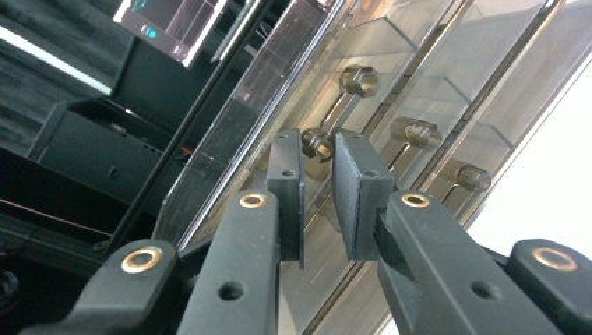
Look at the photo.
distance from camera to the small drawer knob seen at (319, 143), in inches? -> About 4.0 in
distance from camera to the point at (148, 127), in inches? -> About 69.4 in
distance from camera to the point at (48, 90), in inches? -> About 60.6 in
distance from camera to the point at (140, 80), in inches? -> About 63.8 in
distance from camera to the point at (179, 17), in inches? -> About 54.0 in
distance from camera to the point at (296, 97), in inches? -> About 3.8 in
